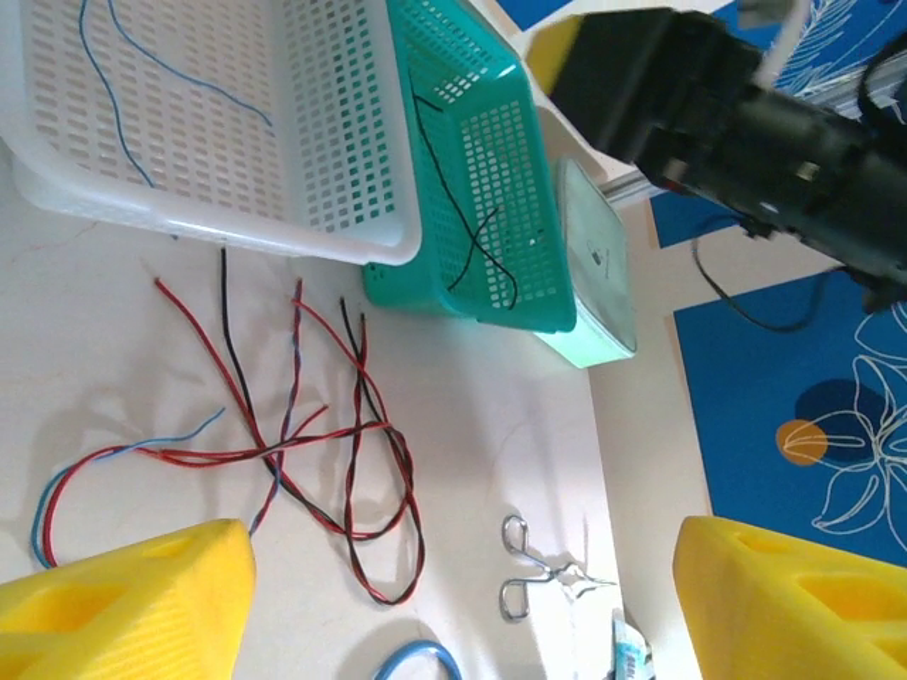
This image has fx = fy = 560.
Measured sideways from the fingers, the position of the adjacent white basket at x=319, y=183 is 111 mm left.
The adjacent white basket at x=319, y=183 sits 440 mm from the camera.
